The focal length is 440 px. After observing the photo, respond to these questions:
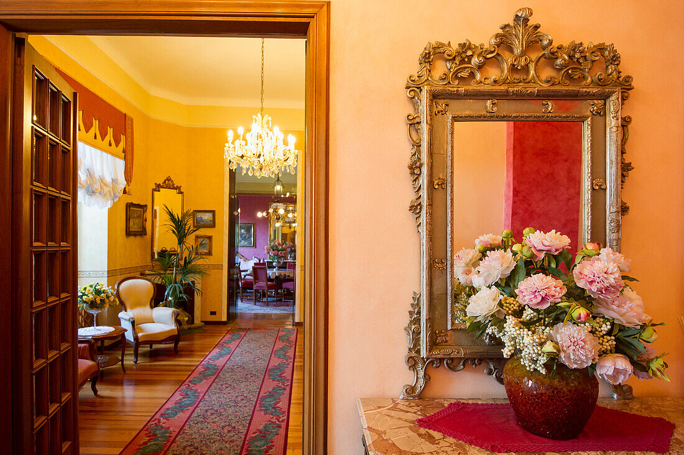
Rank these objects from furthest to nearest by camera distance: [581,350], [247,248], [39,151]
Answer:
[247,248], [39,151], [581,350]

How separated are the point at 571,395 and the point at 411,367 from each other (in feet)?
1.81

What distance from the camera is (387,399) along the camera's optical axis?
1649 millimetres

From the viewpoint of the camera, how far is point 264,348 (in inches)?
236

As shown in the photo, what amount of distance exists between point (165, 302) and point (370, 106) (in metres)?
5.52

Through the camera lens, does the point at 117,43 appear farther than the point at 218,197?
No

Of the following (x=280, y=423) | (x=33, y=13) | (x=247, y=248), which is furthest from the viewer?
(x=247, y=248)

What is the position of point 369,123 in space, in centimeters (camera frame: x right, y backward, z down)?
(10, -168, -40)

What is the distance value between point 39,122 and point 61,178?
316 mm

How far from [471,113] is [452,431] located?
3.65 feet

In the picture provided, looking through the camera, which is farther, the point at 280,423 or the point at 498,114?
the point at 280,423

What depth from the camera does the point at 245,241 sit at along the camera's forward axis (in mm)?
14211

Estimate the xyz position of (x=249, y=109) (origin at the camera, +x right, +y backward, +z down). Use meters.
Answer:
(-1.59, -7.49, -2.02)

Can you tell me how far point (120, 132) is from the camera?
5.80 metres

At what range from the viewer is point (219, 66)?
593 cm

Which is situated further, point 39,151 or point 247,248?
point 247,248

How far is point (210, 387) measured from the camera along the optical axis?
4340mm

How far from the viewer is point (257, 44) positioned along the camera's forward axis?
5.16m

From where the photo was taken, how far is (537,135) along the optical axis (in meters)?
1.68

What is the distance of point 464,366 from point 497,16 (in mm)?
1350

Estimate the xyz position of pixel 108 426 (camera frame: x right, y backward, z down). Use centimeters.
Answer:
(-180, -339, 153)

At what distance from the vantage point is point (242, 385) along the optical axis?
446cm

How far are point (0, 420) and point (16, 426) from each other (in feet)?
0.36
